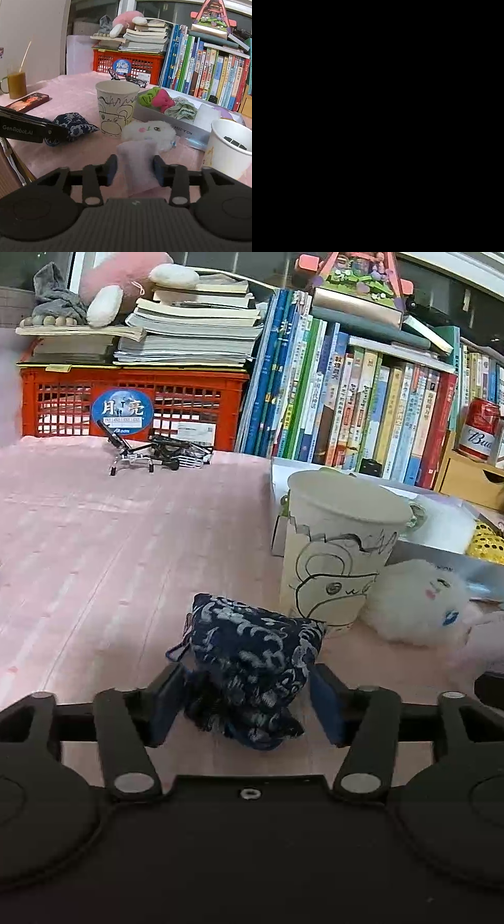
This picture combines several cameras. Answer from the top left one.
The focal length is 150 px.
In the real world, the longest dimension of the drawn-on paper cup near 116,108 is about 103 mm.
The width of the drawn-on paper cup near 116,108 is 60 mm.
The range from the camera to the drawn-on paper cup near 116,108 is 228 mm.
